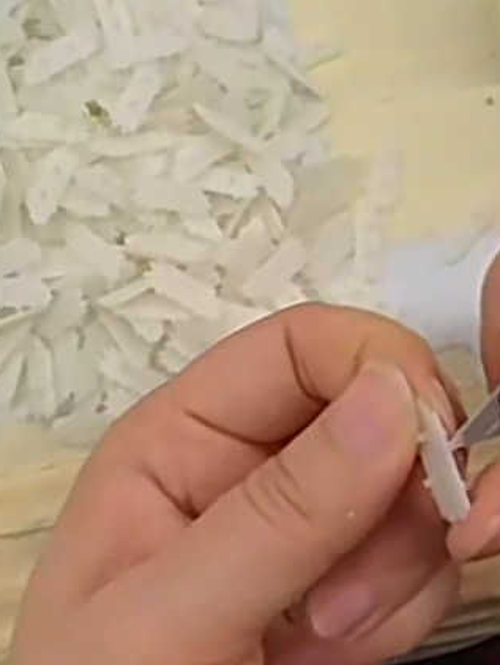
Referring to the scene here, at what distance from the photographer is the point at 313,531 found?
17.7 centimetres

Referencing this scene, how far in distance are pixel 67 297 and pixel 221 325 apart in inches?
1.47

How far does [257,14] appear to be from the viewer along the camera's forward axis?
282 mm

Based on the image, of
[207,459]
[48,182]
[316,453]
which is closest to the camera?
[316,453]

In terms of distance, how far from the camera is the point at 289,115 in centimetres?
27.9

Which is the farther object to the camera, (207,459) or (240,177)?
(240,177)

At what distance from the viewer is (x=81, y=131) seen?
26.7 cm

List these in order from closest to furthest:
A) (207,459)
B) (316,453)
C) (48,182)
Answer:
(316,453) → (207,459) → (48,182)

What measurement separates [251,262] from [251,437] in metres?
0.071

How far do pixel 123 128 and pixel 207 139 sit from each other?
21mm

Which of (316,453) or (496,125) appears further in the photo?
(496,125)

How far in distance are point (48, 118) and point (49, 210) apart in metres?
0.024

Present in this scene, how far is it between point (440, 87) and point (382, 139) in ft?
0.070

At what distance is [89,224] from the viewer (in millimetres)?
264

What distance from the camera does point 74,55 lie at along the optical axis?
26.7cm

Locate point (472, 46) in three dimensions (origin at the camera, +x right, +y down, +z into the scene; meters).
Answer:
(0.058, -0.075, 0.287)

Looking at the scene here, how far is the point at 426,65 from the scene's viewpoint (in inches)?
11.30

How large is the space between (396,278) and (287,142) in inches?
1.69

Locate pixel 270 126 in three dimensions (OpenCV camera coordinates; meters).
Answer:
(0.005, -0.052, 0.277)

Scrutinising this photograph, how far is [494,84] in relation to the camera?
28.5 cm

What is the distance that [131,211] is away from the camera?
0.264m

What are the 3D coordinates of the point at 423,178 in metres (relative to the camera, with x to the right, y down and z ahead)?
(0.044, -0.039, 0.281)

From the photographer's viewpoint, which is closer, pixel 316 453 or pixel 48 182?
pixel 316 453
